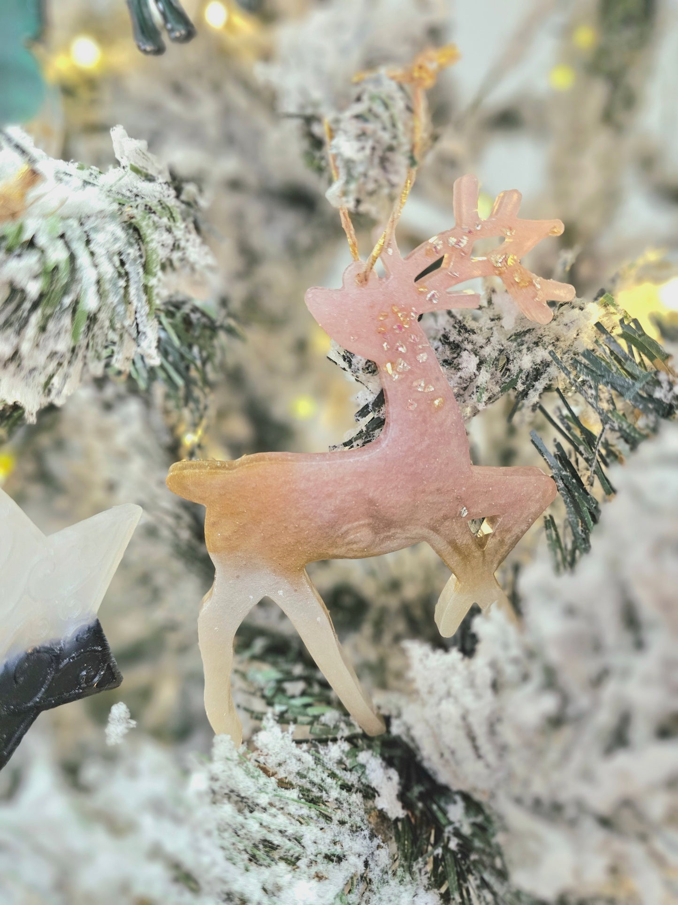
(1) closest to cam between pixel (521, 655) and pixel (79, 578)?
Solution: pixel (521, 655)
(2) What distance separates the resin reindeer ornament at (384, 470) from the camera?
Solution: 11.5 centimeters
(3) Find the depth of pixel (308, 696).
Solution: 14.0 centimeters
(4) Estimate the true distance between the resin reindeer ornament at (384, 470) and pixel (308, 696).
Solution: 5.1 centimeters
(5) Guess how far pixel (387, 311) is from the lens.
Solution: 11.7 centimeters
